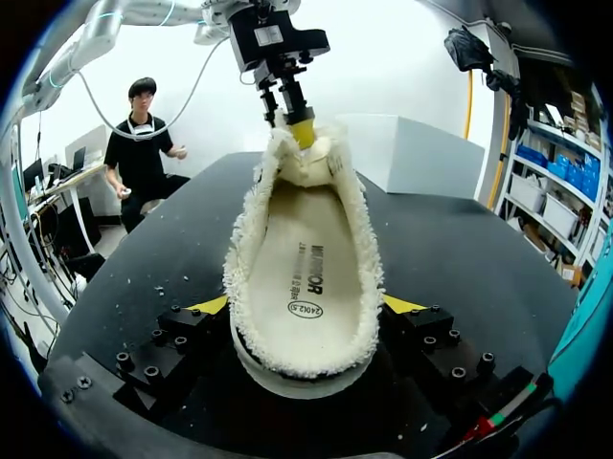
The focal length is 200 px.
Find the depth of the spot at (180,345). about 0.054 m
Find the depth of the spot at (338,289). about 0.107 m
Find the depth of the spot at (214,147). about 1.323 m
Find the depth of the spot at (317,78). about 1.141 m
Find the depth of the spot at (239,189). about 0.311 m
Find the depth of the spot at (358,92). about 1.155 m
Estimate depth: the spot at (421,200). about 0.329 m
